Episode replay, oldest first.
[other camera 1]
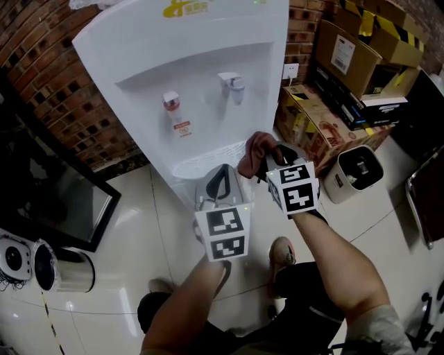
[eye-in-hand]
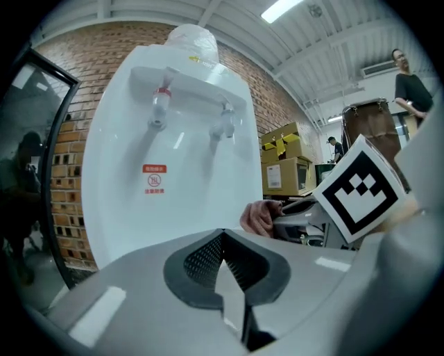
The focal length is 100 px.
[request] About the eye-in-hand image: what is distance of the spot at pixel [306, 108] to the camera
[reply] 227 cm
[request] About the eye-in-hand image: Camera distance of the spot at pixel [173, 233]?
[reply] 14 cm
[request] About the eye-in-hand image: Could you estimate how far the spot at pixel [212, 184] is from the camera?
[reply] 19 cm
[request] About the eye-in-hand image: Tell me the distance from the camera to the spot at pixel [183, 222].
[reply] 15 cm
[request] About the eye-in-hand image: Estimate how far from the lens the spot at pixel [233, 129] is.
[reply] 16 cm
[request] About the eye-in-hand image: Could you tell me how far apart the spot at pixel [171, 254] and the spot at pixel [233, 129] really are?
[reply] 18 cm
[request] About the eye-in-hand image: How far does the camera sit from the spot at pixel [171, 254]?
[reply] 6 cm
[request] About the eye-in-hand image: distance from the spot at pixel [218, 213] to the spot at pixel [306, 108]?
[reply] 391 cm
